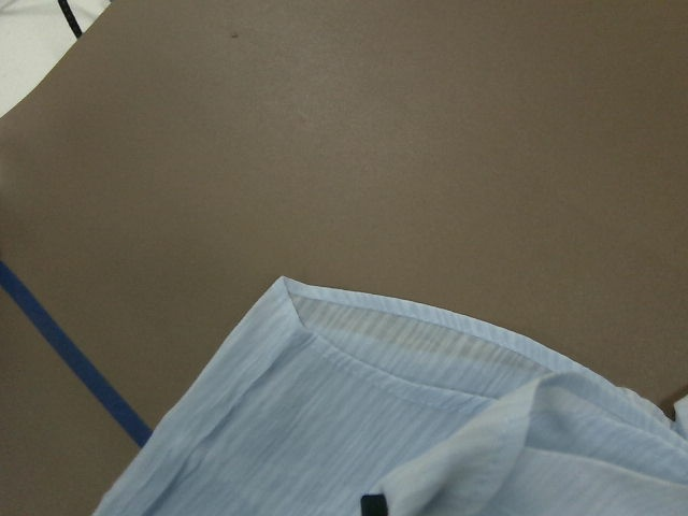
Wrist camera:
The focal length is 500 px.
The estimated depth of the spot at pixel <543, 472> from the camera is 193 mm.
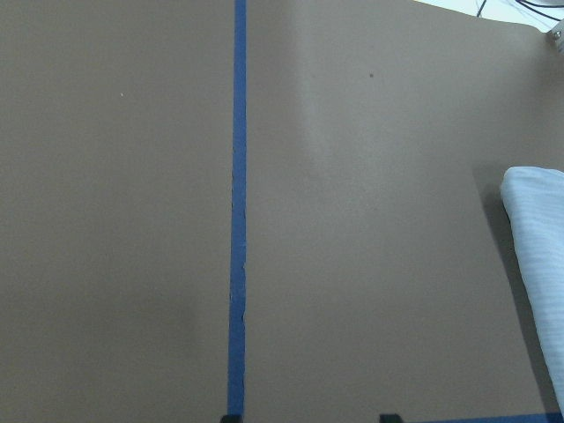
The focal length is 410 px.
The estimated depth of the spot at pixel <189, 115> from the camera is 300 mm.
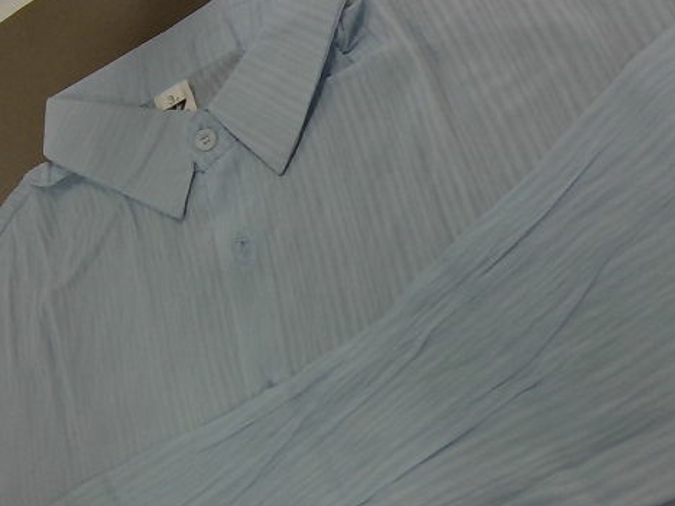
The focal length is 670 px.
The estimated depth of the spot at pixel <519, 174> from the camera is 299 mm.
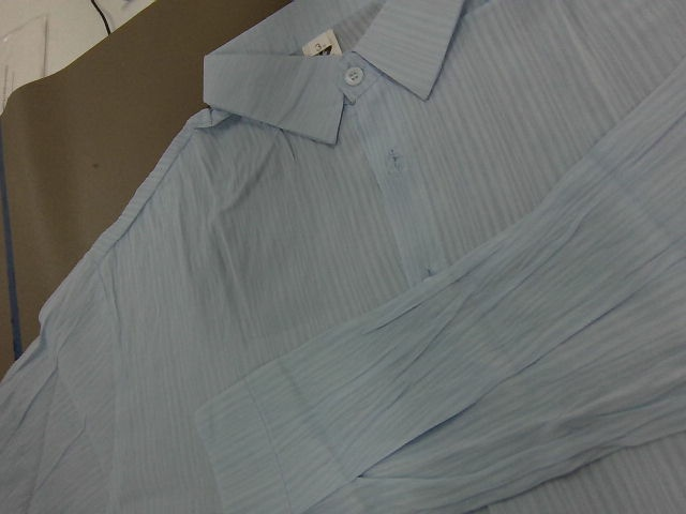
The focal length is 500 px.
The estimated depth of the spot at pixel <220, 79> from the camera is 376 mm.
